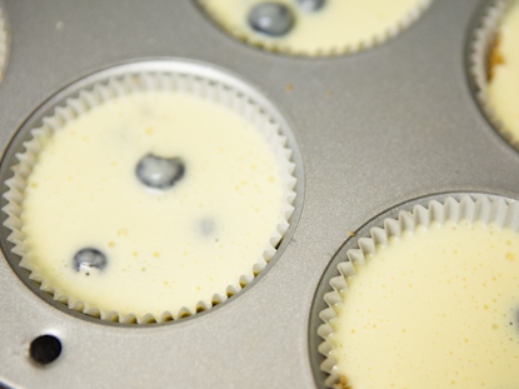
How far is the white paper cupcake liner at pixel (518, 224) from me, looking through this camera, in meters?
0.228 meters.
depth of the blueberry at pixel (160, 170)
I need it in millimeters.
Looks like 237 millimeters.
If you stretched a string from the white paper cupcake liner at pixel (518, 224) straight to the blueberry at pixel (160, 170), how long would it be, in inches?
Best guess: 3.3 inches.
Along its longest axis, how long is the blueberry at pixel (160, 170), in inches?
About 0.4 inches, I think.
